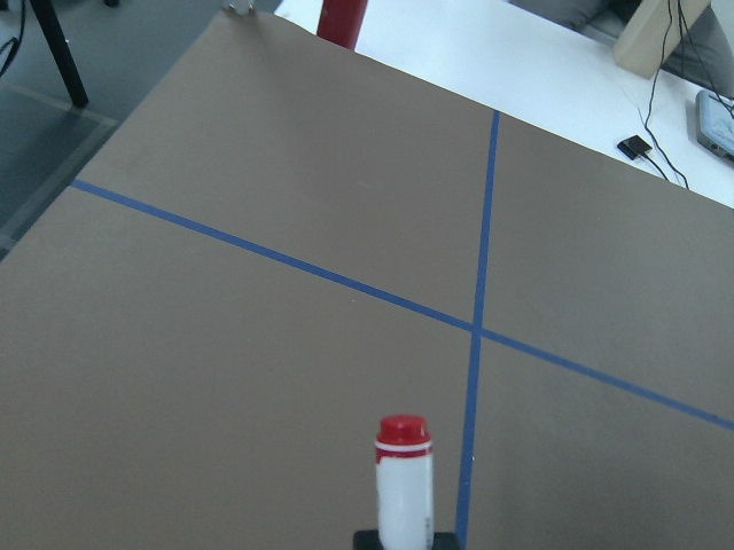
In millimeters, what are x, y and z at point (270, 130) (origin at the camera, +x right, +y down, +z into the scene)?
(-111, -168, 607)

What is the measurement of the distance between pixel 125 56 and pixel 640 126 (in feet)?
5.500

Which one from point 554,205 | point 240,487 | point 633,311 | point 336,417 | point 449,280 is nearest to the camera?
point 240,487

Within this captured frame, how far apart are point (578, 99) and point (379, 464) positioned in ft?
3.581

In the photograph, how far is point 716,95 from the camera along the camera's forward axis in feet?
4.008

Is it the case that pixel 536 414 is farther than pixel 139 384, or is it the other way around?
pixel 536 414

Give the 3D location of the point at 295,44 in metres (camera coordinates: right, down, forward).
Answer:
(-0.097, -0.316, 0.720)

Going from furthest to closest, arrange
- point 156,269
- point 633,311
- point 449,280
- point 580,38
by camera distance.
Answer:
point 580,38 > point 633,311 > point 449,280 > point 156,269

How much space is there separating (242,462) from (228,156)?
12.67 inches

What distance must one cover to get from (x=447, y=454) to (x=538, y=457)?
0.279 ft

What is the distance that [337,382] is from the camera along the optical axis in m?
0.445

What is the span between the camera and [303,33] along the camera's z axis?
740mm

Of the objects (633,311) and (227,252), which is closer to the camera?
(227,252)

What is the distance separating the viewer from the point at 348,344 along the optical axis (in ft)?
1.542

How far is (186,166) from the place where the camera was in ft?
1.764

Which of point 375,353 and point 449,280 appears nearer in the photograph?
point 375,353

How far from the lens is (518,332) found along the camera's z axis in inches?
21.06

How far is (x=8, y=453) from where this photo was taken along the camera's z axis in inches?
13.65

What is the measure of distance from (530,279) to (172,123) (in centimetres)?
42.2

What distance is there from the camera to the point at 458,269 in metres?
0.562

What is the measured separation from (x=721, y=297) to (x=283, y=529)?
1.979ft

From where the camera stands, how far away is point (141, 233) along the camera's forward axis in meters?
0.476

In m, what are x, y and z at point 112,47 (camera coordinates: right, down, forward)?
(-0.897, -0.812, 1.873)
